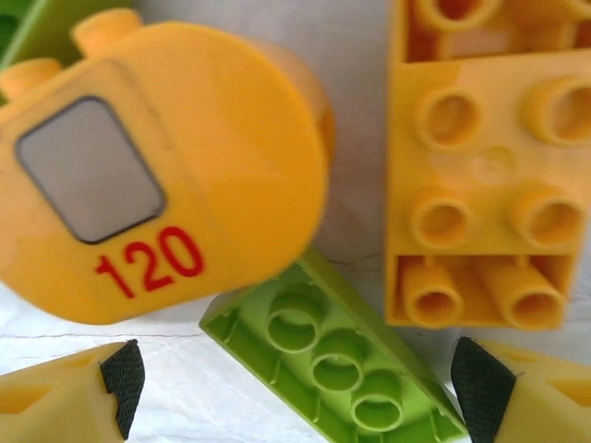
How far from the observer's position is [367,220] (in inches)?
3.25

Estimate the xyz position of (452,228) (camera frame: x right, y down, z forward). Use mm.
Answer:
(27, 1, 60)

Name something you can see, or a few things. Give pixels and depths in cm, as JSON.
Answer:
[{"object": "lime green brick", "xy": [332, 360], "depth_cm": 9.3}, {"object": "orange studded brick", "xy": [480, 166], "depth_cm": 5.5}]

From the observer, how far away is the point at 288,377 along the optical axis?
0.095 meters

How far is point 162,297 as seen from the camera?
60 millimetres

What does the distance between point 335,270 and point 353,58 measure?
47mm

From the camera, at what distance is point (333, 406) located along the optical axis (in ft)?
0.328

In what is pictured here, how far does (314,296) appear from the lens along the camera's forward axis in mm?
86

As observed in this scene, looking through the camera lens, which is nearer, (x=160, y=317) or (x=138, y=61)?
(x=138, y=61)

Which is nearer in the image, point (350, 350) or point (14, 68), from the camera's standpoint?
point (14, 68)

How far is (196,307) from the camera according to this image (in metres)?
0.101

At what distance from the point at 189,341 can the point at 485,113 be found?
94 millimetres

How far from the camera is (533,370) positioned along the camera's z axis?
0.233 ft

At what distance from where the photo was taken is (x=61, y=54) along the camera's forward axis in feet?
0.202

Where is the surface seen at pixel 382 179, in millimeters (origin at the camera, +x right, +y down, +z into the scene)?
(20, -9, 78)

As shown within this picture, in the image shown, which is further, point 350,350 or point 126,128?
point 350,350

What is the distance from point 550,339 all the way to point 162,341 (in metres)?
0.105

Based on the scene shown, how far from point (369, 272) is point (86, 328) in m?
0.087
